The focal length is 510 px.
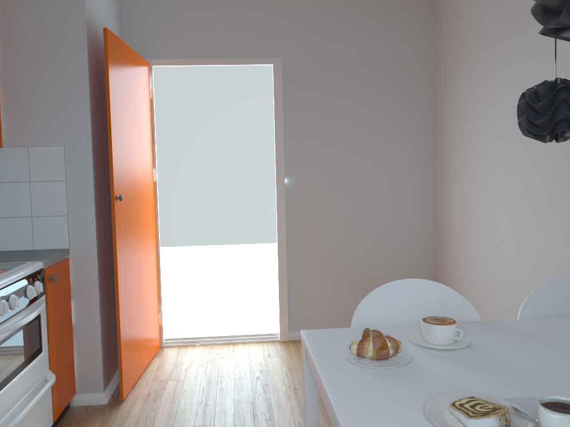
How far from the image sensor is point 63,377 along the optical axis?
2597 millimetres

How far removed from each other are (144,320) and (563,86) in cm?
275

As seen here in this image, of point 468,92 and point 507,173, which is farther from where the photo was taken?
point 468,92

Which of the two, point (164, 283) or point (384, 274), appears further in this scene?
point (164, 283)

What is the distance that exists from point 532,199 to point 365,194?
137 centimetres

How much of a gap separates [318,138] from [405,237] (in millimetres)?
986

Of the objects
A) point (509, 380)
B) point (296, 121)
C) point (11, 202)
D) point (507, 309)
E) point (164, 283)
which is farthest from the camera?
point (164, 283)

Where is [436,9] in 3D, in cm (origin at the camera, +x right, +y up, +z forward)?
(109, 147, 370)

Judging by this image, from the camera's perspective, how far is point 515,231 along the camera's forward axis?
277 cm

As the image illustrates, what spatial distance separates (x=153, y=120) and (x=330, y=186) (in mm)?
1359

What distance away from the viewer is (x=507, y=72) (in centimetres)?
279

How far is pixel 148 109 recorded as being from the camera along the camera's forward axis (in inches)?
137

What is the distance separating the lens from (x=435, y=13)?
3.72m

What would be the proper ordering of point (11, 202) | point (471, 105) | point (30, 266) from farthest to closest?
1. point (471, 105)
2. point (11, 202)
3. point (30, 266)

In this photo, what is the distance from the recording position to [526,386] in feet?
3.67

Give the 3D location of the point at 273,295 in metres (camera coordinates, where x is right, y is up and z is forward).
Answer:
(-0.22, -1.56, 9.78)

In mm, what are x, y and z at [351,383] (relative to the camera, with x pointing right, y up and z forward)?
(147, -376, 1146)

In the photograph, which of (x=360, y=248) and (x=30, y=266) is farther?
(x=360, y=248)

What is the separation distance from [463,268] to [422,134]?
1.04m

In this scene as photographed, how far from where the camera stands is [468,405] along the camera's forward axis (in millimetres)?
982

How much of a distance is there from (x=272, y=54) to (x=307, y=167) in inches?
33.3

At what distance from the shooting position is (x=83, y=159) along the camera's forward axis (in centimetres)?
271

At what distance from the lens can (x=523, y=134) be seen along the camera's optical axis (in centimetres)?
132
